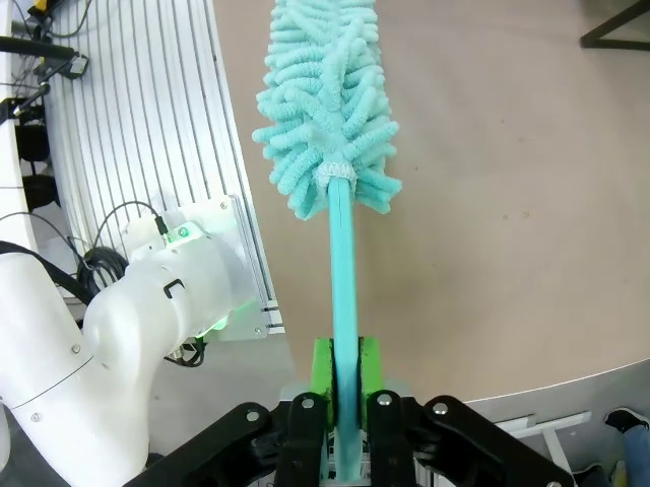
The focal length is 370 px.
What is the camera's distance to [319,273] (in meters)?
0.41

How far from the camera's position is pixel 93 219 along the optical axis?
64.9 cm

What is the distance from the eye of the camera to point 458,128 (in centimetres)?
32.0

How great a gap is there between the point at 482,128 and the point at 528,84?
67 mm

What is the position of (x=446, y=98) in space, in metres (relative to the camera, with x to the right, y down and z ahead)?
(0.125, -0.147, 0.316)

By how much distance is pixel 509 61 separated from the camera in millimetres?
285

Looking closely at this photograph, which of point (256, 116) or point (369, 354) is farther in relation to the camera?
point (256, 116)

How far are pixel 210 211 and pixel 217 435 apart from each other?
0.52 metres

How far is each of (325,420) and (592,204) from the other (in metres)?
0.35

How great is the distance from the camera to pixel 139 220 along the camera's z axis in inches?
24.42

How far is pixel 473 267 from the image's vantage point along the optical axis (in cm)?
34.8

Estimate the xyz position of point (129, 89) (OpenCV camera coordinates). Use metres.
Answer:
(-0.327, -0.290, 0.555)

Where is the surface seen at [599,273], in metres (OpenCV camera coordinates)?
(0.295, 0.020, 0.303)

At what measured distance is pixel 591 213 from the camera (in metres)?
0.29

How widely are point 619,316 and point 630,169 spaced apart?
0.517 feet

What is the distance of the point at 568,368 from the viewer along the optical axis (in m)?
0.34

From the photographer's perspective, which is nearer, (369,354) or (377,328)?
(369,354)

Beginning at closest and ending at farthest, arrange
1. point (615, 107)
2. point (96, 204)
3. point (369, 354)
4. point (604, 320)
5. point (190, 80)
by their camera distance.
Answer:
point (369, 354) < point (615, 107) < point (604, 320) < point (190, 80) < point (96, 204)

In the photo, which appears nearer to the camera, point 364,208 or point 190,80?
point 364,208

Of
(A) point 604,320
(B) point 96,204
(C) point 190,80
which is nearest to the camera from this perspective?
(A) point 604,320

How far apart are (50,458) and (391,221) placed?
41.4 centimetres

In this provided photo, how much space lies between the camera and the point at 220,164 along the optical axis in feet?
1.78

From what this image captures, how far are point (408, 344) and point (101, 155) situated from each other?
60.9 cm
